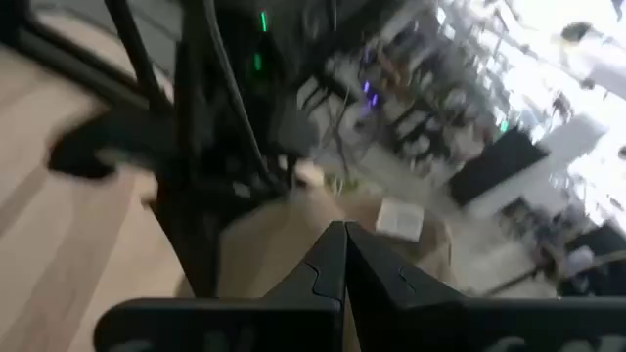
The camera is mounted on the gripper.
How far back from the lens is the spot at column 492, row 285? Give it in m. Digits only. 3.407
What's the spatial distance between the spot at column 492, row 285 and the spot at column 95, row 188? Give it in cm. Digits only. 390.5
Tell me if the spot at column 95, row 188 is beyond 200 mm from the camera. Yes
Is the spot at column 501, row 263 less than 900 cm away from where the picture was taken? Yes
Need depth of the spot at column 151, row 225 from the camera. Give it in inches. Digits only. 16.2
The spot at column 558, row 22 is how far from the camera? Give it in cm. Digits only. 376.1
